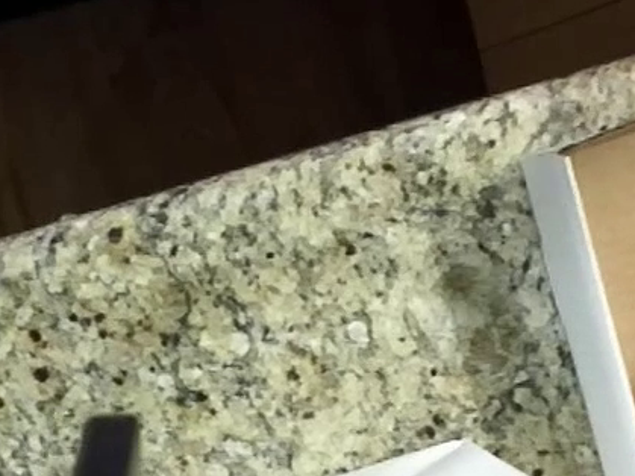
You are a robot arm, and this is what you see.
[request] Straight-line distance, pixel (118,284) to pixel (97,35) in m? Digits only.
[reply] 0.9
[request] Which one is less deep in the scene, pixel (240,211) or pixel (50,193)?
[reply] pixel (240,211)
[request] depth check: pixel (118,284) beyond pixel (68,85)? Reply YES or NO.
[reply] NO
